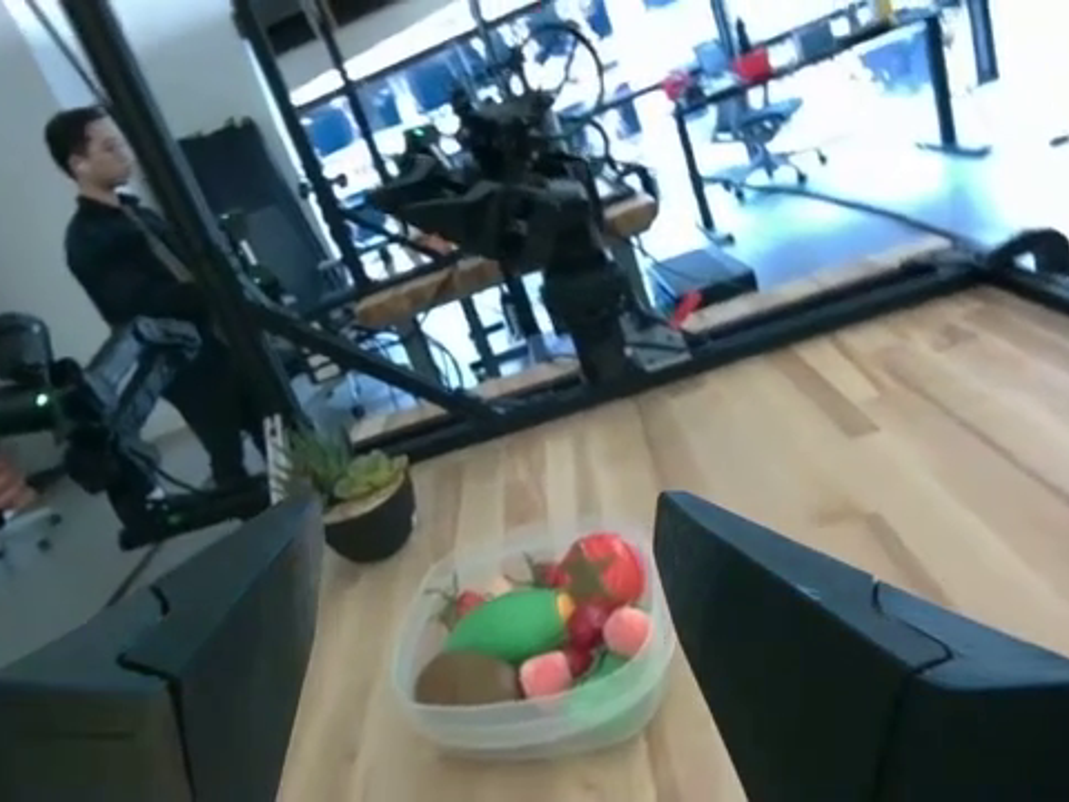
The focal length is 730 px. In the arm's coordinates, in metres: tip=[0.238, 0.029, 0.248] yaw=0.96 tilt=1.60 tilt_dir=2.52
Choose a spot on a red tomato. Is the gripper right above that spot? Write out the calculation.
Red tomato: at (604, 566)
Going straight down, the gripper lands: below the image
Error right in the image ≈ 0.014 m
Error up in the image ≈ 0.289 m
Image right, in the arm's axes = (cos(yaw), sin(yaw)) = (cos(0.96), sin(0.96)) = (0.574, 0.819)
Image up, in the arm's axes = (-sin(yaw), cos(yaw)) = (-0.819, 0.574)
Move = error right * image right + error up * image up = 0.014 * (0.574, 0.819) + 0.289 * (-0.819, 0.574) = (-0.229, 0.177) m
Goal = tip + move = (0.238, 0.029) + (-0.229, 0.177) = (0.009, 0.206) m
Length of the move = sqrt((-0.229)^2 + 0.177^2) = 0.289 m
Lined up (within 0.02 m)? 0.289 >= 0.02, so no
